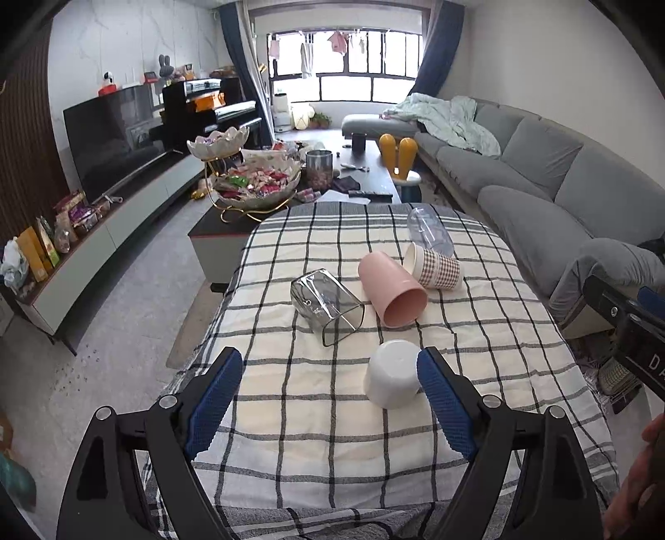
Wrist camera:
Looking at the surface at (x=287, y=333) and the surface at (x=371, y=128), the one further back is the surface at (x=371, y=128).
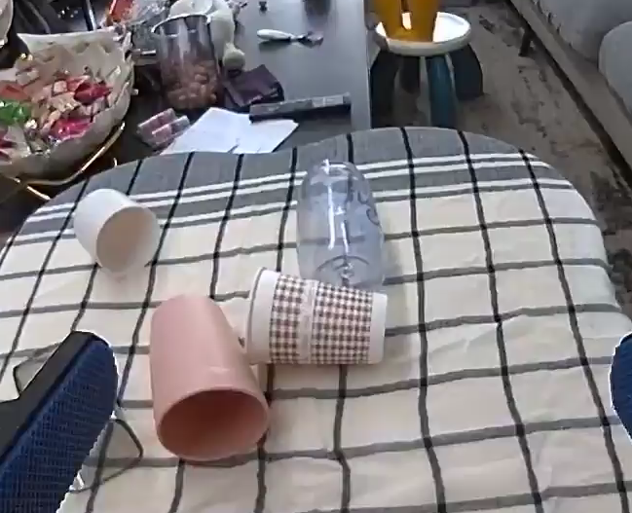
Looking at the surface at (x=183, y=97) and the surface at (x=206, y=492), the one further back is the surface at (x=183, y=97).
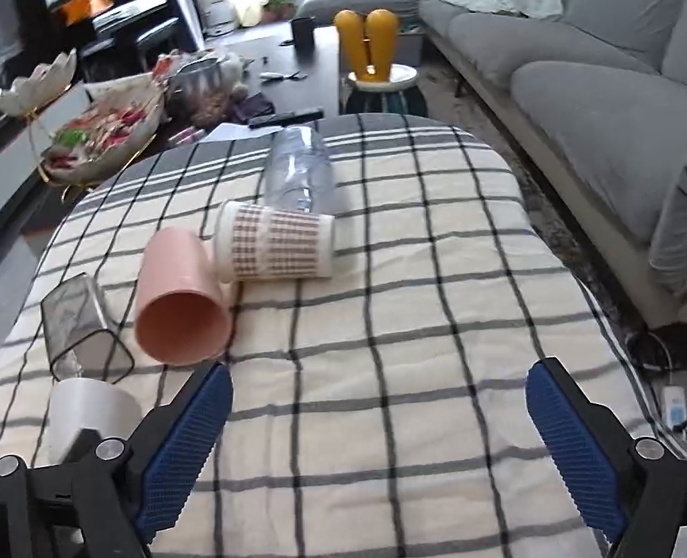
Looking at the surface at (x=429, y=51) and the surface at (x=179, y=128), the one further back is the surface at (x=429, y=51).
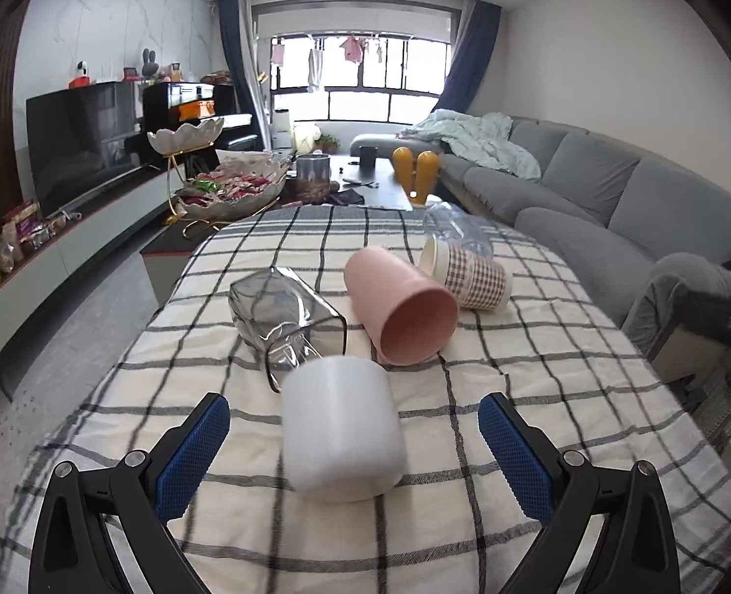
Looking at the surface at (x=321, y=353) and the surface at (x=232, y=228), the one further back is the surface at (x=232, y=228).
